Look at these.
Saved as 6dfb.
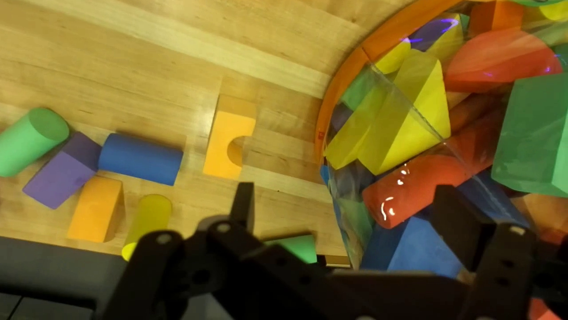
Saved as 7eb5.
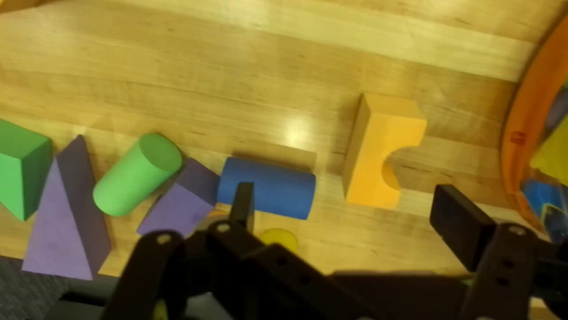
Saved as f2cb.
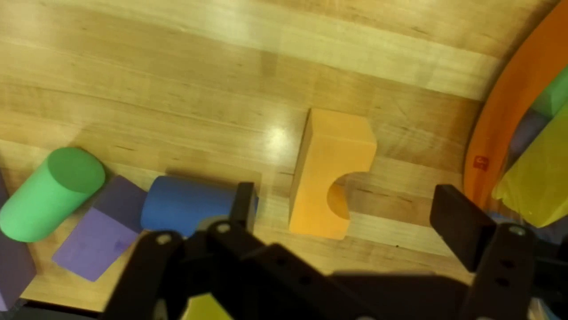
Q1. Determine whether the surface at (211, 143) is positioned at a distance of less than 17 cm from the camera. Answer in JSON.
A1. {"answer": false}

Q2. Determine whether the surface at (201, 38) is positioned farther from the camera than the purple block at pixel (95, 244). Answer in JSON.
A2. {"answer": false}

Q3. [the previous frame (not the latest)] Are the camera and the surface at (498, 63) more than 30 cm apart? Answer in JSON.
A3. {"answer": false}

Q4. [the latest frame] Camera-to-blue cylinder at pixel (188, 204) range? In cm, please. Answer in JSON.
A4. {"answer_cm": 21.6}

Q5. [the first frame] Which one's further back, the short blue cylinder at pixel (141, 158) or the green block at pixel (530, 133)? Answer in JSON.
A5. {"answer": "short blue cylinder"}

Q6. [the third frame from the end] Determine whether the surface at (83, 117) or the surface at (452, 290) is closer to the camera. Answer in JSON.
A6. {"answer": "surface at (452, 290)"}

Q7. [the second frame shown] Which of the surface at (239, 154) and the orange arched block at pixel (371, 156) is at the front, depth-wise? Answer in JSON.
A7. {"answer": "orange arched block at pixel (371, 156)"}

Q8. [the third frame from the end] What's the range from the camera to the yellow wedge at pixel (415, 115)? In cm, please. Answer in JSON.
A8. {"answer_cm": 24.1}

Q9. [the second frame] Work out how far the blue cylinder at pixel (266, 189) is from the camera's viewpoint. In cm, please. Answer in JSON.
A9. {"answer_cm": 24.9}

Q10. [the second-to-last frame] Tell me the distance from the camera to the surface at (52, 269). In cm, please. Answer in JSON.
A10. {"answer_cm": 31.6}

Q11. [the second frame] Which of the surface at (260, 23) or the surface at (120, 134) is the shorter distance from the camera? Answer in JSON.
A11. {"answer": "surface at (260, 23)"}

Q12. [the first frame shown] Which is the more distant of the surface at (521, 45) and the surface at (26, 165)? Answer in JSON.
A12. {"answer": "surface at (26, 165)"}

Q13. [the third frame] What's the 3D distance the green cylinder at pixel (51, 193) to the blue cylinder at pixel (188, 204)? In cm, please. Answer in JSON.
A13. {"answer_cm": 8.7}

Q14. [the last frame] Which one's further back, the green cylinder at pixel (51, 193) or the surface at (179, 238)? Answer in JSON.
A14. {"answer": "green cylinder at pixel (51, 193)"}

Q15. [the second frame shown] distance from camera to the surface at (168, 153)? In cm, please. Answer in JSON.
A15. {"answer_cm": 26.4}

